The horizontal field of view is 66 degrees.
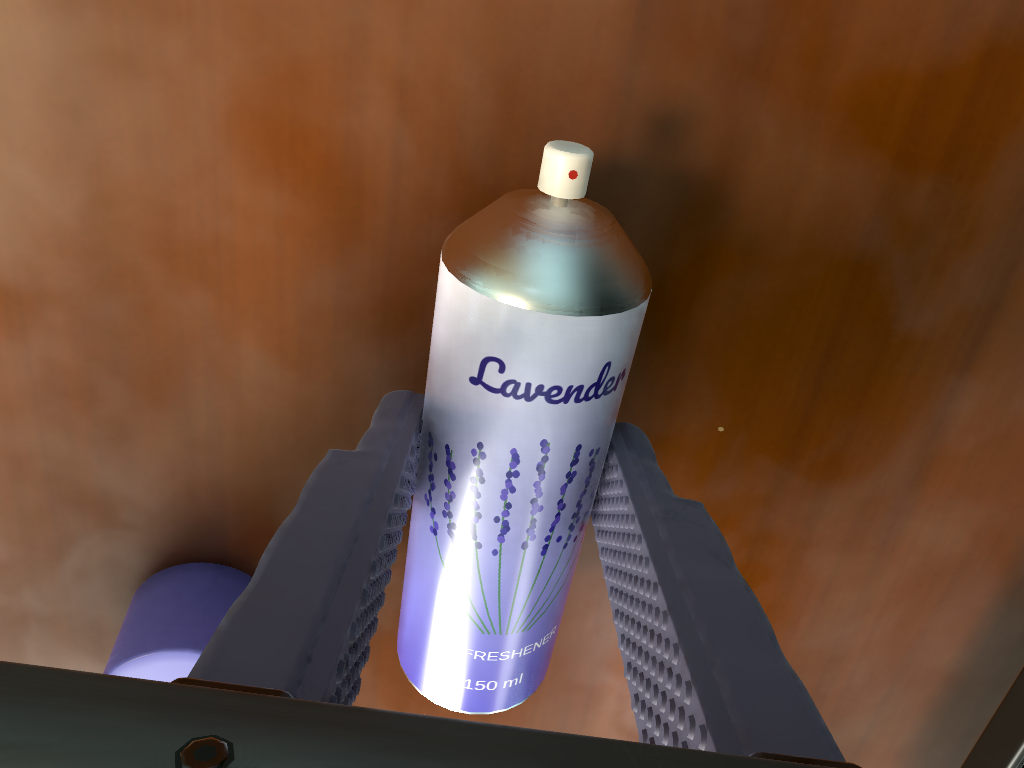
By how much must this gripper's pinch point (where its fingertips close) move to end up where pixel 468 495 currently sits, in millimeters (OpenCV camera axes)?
(-9, 8, -30)

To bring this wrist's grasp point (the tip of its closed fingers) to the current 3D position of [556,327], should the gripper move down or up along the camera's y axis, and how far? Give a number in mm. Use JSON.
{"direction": "up", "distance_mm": 28}

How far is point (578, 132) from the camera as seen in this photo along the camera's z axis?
0.656 feet

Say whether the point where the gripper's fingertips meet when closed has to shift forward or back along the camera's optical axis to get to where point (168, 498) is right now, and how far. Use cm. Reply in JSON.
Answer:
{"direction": "forward", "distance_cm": 2.7}

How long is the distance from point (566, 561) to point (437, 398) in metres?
0.055

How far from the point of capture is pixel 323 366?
0.725ft

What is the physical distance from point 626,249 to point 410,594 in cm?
10.9

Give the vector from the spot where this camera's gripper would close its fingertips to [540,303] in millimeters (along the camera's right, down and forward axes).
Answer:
(6, -33, -57)

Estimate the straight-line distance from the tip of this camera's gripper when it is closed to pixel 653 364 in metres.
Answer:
0.057

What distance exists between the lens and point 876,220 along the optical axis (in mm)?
224

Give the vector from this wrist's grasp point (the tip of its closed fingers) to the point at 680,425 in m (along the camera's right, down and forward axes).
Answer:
(0.054, -0.004, 0.041)

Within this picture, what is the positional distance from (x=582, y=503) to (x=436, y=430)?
3.9 cm

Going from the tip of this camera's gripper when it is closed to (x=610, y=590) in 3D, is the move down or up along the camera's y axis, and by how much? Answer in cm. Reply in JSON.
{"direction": "down", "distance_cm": 2.6}

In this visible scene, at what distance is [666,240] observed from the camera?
21.8 centimetres

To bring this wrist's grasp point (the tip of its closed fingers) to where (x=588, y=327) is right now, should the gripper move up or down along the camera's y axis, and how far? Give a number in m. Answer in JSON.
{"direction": "up", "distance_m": 0.028}

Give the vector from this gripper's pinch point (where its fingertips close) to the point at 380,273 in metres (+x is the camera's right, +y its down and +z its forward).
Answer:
(-0.035, -0.047, 0.003)

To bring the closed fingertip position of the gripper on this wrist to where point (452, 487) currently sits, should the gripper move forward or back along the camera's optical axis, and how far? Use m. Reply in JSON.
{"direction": "back", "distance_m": 0.028}

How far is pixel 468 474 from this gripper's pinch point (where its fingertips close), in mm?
34

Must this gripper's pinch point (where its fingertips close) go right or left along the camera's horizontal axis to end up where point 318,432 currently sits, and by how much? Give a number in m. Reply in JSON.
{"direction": "left", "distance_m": 0.056}

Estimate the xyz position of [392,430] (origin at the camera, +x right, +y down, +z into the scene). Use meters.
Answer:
(-0.026, 0.010, 0.173)
